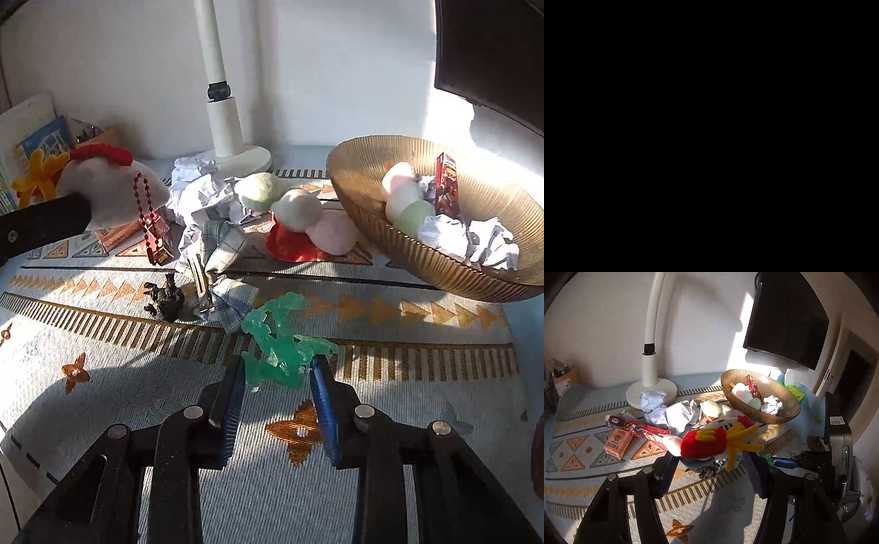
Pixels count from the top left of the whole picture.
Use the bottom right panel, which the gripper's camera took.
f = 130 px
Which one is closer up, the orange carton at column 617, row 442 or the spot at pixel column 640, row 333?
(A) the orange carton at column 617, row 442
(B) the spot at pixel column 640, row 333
(A)
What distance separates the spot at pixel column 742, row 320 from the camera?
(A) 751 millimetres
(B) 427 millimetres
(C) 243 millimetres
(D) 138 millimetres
(B)
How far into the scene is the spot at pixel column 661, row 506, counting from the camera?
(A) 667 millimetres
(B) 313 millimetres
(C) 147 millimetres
(C)
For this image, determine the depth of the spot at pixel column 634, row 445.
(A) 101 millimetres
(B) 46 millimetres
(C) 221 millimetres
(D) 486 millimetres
(C)
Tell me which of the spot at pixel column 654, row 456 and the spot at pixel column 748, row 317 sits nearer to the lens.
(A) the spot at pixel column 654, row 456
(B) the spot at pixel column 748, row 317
(A)
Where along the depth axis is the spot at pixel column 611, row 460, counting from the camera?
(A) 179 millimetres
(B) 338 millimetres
(A)
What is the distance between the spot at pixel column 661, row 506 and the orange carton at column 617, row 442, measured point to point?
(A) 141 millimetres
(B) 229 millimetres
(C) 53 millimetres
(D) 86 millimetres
(A)
